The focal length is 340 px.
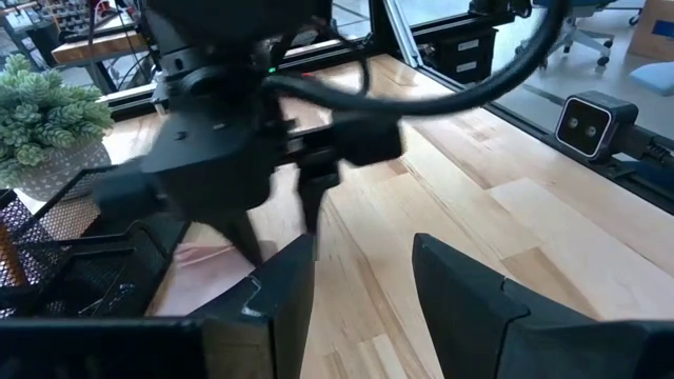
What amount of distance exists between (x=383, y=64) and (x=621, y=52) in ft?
8.956

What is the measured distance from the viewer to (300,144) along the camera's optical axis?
19.8 centimetres

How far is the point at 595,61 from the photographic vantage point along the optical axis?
235.0cm

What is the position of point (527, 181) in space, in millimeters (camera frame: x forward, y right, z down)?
(302, 167, -10)

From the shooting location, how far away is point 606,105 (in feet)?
0.925

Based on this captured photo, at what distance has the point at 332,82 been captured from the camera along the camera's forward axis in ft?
1.878

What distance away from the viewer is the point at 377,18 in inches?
24.38

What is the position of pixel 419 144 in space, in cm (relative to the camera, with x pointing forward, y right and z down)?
(37.6, 8.8, -5.3)

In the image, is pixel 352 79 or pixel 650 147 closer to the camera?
pixel 650 147

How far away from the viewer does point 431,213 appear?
29.0cm

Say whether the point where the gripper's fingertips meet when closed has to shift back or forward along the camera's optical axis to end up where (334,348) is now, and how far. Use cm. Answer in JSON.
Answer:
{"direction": "forward", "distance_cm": 9.9}

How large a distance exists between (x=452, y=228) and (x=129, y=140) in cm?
48.4

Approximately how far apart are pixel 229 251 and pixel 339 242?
95 mm

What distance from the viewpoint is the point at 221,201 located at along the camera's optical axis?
0.161 meters

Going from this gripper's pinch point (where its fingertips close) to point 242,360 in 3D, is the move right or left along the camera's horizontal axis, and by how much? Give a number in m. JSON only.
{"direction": "left", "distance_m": 0.023}

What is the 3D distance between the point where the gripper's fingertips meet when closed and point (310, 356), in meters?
0.130

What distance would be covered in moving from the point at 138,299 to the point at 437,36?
658 mm

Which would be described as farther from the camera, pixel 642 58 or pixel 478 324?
pixel 642 58

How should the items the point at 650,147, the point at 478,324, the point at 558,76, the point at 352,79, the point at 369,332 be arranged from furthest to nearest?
the point at 558,76
the point at 352,79
the point at 650,147
the point at 369,332
the point at 478,324

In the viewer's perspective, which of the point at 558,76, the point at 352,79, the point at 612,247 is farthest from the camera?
the point at 558,76

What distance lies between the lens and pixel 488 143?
35.8 centimetres

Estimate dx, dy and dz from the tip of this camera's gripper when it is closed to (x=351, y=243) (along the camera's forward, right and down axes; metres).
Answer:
(0.166, -0.001, 0.022)

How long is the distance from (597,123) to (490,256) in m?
0.160

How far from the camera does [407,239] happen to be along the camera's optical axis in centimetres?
27.0

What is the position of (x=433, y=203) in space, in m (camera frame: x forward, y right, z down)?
(0.298, 0.082, 0.010)

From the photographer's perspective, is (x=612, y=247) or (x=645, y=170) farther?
(x=645, y=170)

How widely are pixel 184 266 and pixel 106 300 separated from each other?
2.43 inches
